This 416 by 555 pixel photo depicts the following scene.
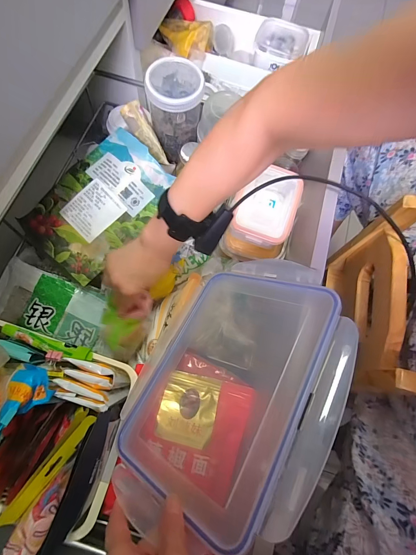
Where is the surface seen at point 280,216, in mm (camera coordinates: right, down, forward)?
(109, -92, 444)

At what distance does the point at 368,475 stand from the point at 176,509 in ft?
0.741

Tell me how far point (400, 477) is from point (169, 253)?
366 millimetres

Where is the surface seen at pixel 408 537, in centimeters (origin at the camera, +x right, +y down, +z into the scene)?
(18.8, 24.5, 27.3)

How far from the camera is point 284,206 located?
44.4 cm

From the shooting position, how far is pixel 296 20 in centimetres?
126.9

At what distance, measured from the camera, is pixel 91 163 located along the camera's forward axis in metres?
0.510

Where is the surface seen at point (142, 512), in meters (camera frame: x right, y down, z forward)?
(-0.059, 0.212, 0.250)

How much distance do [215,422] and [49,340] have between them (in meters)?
0.252

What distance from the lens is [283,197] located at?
0.443m

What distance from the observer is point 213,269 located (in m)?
0.451

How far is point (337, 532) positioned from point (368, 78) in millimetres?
412

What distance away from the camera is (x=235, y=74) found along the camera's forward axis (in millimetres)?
721

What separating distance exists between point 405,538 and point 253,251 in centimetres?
37.3

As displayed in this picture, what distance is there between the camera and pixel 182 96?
0.477 m

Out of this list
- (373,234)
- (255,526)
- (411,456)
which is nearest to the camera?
(255,526)

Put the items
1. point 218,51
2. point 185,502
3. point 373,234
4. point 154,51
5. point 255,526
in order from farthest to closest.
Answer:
point 218,51 → point 154,51 → point 373,234 → point 185,502 → point 255,526

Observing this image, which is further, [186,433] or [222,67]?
[222,67]

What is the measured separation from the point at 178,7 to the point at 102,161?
540mm

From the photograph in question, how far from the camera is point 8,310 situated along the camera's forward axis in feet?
1.575

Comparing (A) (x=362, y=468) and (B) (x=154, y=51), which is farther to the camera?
(B) (x=154, y=51)

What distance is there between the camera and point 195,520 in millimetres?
235

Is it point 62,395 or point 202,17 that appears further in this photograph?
point 202,17
